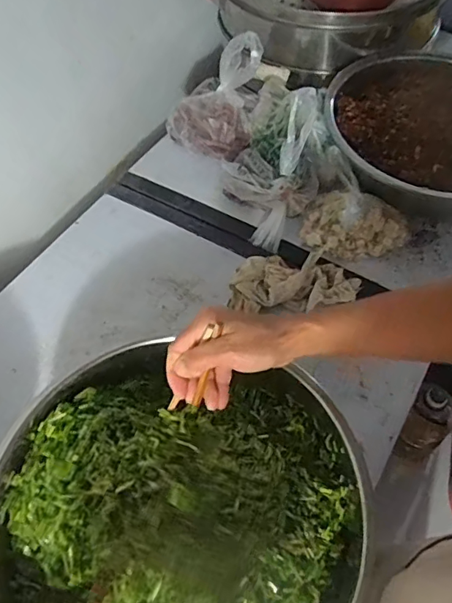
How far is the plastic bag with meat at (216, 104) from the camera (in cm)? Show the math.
Opposite edges: (258, 37), (172, 140)
True size ≈ 23.5 cm
Size in the image = √((258 - 172)² + (140 - 37)²) = 134 px
Focal length ≈ 490 px
Depth = focal length × true size / size in the image = 490 × 23.5 / 134 = 85.9 cm
